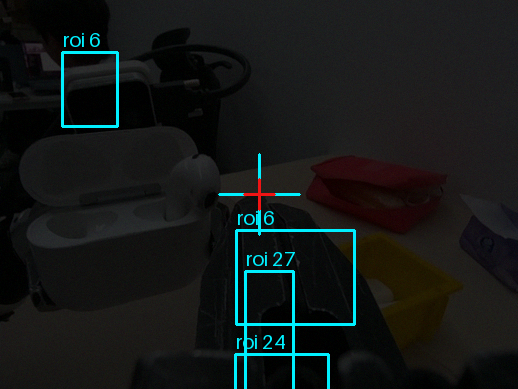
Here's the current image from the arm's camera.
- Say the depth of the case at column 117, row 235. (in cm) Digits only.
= 11.6
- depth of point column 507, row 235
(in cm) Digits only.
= 50.4
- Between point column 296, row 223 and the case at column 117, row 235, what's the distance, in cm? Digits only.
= 6.7
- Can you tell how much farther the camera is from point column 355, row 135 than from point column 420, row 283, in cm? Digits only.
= 46.9
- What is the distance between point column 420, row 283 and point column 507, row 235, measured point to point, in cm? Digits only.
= 17.7
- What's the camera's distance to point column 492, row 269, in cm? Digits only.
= 51.8
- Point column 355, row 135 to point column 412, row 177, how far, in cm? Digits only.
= 29.2
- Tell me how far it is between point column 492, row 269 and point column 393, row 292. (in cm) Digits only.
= 17.0
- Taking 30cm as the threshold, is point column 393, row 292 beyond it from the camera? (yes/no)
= yes
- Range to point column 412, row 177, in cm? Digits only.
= 62.6
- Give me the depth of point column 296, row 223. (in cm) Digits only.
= 7.7
